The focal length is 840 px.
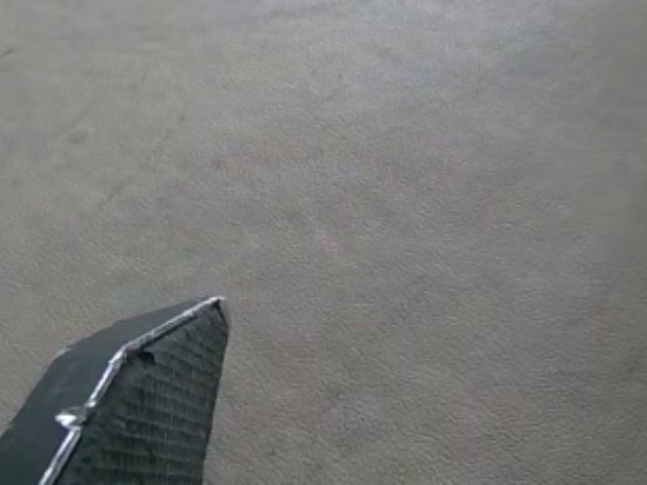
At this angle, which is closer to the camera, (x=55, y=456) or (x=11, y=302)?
(x=55, y=456)

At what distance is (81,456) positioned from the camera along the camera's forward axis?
0.230ft

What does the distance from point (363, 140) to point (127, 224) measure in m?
0.04

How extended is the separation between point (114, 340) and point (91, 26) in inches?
3.90

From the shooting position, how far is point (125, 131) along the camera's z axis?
144mm

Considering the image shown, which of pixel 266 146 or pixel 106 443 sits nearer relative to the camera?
pixel 106 443

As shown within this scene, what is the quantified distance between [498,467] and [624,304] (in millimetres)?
29

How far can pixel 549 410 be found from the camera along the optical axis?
0.320 feet

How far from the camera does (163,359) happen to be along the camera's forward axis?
87 mm

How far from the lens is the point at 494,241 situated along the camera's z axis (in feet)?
0.38

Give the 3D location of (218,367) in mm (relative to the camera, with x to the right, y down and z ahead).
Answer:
(-13, 16, 107)

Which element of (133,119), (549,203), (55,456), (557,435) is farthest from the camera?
(133,119)

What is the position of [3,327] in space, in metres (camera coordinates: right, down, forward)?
(-0.043, 0.012, 0.121)

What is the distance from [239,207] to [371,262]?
0.02 metres

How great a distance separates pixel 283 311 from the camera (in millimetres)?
115

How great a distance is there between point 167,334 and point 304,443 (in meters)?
0.02

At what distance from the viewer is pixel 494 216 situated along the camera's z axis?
118 mm

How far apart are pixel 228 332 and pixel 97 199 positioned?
37 mm

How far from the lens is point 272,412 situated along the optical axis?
0.347 feet

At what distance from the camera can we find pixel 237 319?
0.380 ft

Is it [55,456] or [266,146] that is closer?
[55,456]

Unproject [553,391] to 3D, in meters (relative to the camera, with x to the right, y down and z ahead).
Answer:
(0.028, 0.018, 0.099)

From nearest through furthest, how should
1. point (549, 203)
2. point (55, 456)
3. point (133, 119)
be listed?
point (55, 456)
point (549, 203)
point (133, 119)
